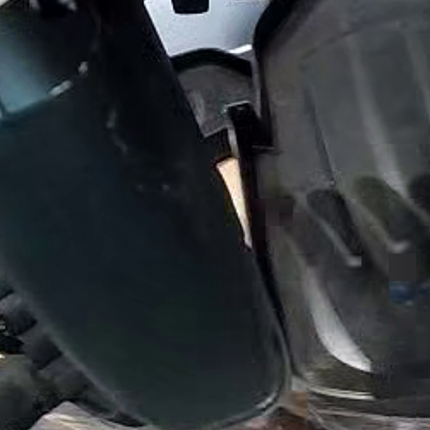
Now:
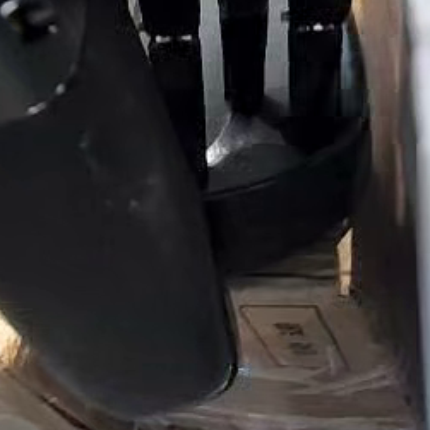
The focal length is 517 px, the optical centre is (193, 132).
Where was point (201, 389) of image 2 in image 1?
on the gripper
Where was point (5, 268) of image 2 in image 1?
on the gripper
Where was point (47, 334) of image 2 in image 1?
on the gripper
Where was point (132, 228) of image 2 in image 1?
on the gripper
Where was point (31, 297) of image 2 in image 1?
on the gripper
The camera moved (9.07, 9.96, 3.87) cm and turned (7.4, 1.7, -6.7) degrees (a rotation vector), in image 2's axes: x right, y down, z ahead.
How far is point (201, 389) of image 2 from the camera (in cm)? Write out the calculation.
In image 1: it moves with the camera, so can't triangulate
Depth by eye ≈ 9.2 cm
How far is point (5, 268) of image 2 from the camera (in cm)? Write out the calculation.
In image 1: it moves with the camera, so can't triangulate
Depth by eye ≈ 6.7 cm
